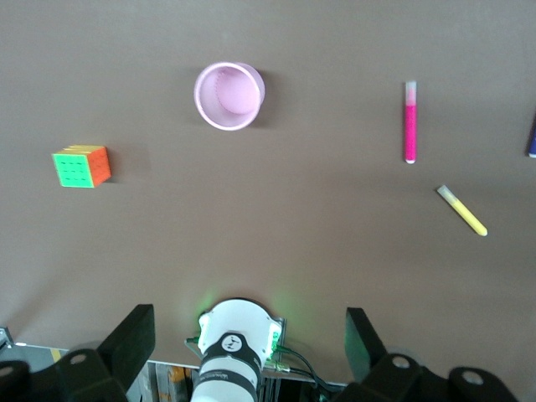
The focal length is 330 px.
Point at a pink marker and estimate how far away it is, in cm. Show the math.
Pixel: (412, 84)
Endpoints: (410, 163), (411, 81)
Size in the image = sqrt((411 - 410)**2 + (163 - 81)**2) = 82 px
Actual size ~ 13.1 cm
Distance = focal length * actual size / size in the image = 330 * 13.1 / 82 = 52.7 cm
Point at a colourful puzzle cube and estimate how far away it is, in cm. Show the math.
Pixel: (82, 167)
Endpoints: (82, 145), (82, 187)
Size in the image = 187 - 145 = 42 px
Actual size ~ 7.6 cm
Distance = focal length * actual size / size in the image = 330 * 7.6 / 42 = 59.7 cm
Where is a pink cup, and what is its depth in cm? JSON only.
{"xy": [229, 88], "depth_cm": 52.4}
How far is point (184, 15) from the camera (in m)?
0.49
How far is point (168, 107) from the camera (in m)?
0.55
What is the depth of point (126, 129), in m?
0.57
